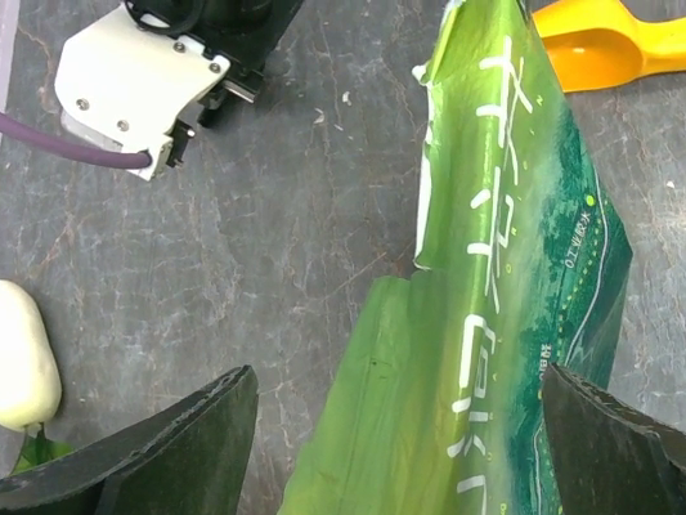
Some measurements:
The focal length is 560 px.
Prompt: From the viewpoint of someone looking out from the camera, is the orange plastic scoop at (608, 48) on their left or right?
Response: right

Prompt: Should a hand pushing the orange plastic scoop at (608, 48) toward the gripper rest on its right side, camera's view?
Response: yes

